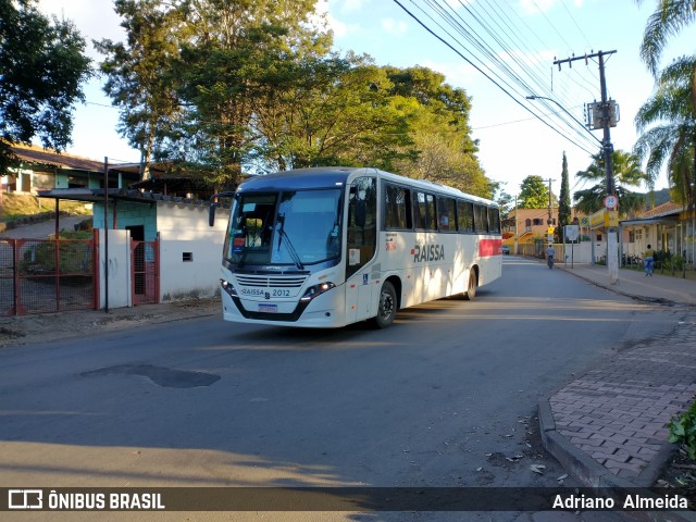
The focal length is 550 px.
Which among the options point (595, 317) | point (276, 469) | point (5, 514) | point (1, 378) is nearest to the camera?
point (5, 514)

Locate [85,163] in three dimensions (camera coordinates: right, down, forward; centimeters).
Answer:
(-1879, -696, 3925)

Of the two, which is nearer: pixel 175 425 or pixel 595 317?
pixel 175 425

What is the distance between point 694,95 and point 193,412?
14756 millimetres

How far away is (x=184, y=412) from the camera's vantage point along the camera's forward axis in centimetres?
589

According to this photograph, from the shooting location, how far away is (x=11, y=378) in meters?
7.65

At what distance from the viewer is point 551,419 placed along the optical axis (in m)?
5.33

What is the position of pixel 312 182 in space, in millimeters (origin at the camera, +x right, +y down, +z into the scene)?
(-655, -1461, 10164)

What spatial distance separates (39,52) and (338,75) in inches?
430

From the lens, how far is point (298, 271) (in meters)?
9.53

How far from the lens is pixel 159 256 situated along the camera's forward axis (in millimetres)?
16875

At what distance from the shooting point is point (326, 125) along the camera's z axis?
21969 millimetres

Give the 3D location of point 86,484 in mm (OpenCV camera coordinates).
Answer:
(-2000, 1709, 4195)

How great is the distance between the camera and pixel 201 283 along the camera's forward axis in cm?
1869

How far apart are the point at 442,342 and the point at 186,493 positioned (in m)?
6.64

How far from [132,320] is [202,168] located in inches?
357

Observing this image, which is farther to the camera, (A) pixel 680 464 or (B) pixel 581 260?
(B) pixel 581 260

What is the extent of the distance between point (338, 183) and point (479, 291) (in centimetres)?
1182

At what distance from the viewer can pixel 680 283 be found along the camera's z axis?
23.0 metres

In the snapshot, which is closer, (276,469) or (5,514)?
(5,514)

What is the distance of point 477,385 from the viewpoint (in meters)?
7.02

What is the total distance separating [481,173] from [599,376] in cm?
3618

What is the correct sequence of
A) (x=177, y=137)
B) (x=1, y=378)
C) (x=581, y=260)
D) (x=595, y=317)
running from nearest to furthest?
(x=1, y=378) → (x=595, y=317) → (x=177, y=137) → (x=581, y=260)
